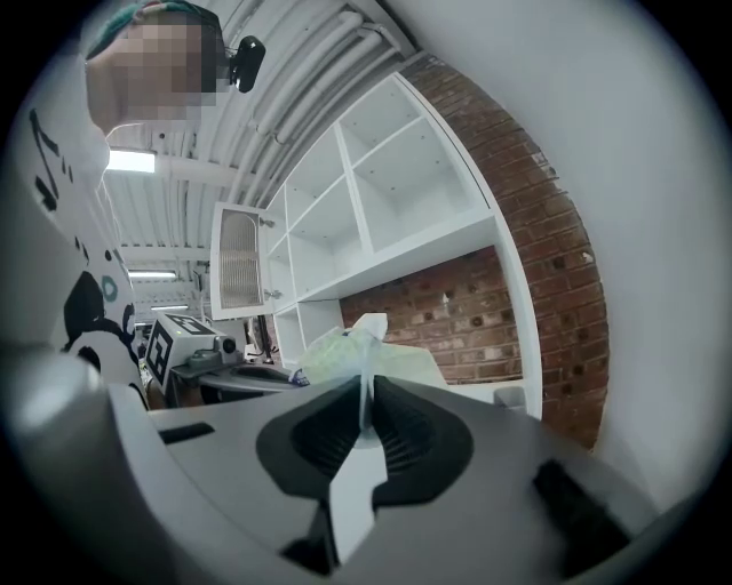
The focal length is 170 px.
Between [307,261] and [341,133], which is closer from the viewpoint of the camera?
[341,133]

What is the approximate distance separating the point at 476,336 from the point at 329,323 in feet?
1.99

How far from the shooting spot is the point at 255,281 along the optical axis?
32.42 inches

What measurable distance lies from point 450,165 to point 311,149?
589 millimetres

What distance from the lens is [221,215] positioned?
0.74m

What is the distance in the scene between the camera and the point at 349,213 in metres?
0.70

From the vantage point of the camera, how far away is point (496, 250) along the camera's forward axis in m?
0.42

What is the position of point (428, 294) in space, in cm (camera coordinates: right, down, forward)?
(23.1, 1.0, 65.0)

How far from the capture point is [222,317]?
659 millimetres

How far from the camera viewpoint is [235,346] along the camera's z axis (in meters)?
0.18

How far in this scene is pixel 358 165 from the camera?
453 mm

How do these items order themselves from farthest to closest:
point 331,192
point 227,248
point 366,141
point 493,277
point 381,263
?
point 227,248 → point 366,141 → point 331,192 → point 493,277 → point 381,263

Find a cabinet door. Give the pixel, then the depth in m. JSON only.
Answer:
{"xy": [237, 274], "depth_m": 0.761}

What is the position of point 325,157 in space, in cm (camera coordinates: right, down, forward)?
(-20.3, -63.5, 68.0)

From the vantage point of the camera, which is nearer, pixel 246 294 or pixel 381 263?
pixel 381 263

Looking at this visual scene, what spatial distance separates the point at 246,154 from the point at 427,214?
59.03 inches

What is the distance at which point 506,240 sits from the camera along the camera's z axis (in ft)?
0.82

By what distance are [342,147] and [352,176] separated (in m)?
0.16
